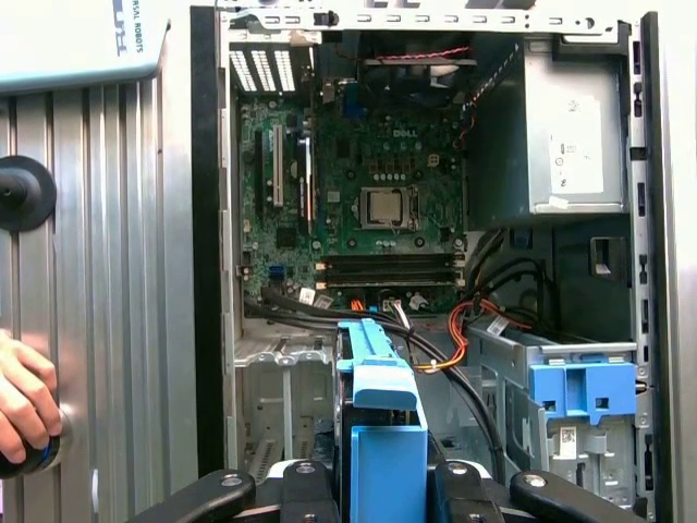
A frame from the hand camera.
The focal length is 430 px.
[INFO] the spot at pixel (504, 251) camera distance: 48.5 centimeters
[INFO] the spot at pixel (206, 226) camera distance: 31.1 centimeters
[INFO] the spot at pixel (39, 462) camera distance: 43.6 centimeters
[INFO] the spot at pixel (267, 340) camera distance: 43.7 centimeters
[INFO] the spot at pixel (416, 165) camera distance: 47.4 centimeters
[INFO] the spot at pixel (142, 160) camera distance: 47.9 centimeters
